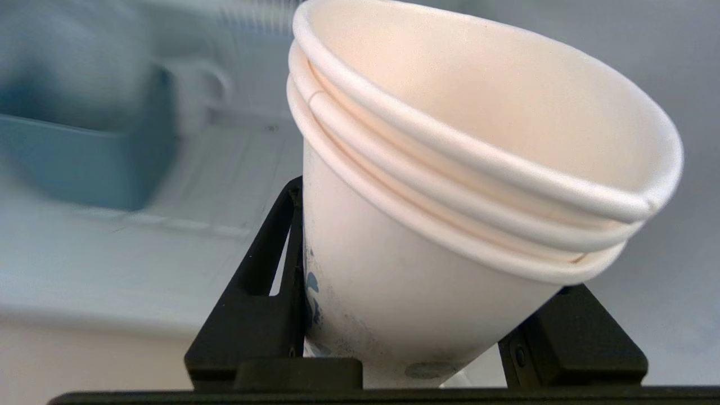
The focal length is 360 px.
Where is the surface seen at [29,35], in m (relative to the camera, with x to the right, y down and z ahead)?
(-0.198, -0.099, 0.221)

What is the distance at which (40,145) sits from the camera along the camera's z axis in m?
0.221

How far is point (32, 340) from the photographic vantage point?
0.803 feet

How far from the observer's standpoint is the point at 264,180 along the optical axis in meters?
0.313

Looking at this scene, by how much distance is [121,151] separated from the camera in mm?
221

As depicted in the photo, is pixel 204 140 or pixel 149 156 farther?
pixel 204 140

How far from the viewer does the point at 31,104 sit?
0.238m

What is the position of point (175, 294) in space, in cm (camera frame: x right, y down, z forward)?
(-11.9, 5.9, 23.6)

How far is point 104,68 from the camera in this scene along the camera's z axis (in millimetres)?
214

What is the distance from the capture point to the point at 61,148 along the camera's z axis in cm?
22.1

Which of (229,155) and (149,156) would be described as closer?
(149,156)

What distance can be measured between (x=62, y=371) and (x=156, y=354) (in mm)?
54

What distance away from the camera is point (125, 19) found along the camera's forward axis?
22.2 centimetres

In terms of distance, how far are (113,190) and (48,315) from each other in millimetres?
89

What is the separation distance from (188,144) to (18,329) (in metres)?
0.172

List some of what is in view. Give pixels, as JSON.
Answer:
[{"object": "cup", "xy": [449, 236]}]
